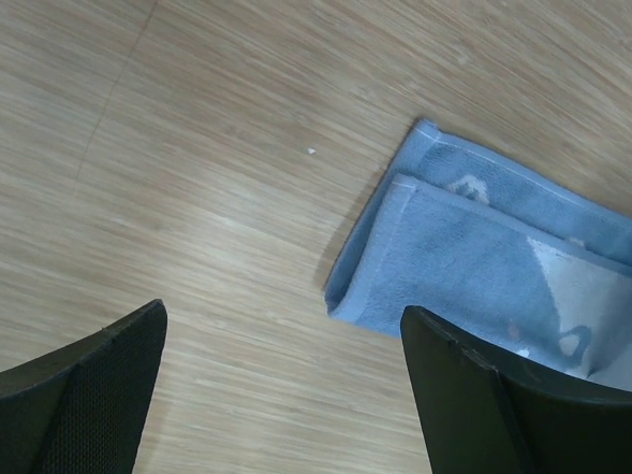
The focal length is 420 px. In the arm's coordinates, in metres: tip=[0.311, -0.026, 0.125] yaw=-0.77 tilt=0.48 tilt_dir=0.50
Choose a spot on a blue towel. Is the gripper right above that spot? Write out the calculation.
Blue towel: pixel (464, 235)
Spot straight below the gripper: (259, 213)
Offset right in the image ≈ 0.132 m
Offset up in the image ≈ -0.018 m
Image right, in the arm's axes = (cos(yaw), sin(yaw)) = (cos(-0.77), sin(-0.77)) = (0.718, -0.696)
Image up, in the arm's axes = (-sin(yaw), cos(yaw)) = (0.696, 0.718)
Move = offset right × image right + offset up × image up = 0.132 × (0.718, -0.696) + (-0.018) × (0.696, 0.718) = (0.082, -0.105) m
Target = tip + move = (0.311, -0.026) + (0.082, -0.105) = (0.393, -0.131) m
Length of the move = √(0.082² + (-0.105)²) = 0.133 m
Lined up (within 0.02 m)? 0.133 ≥ 0.02, so no
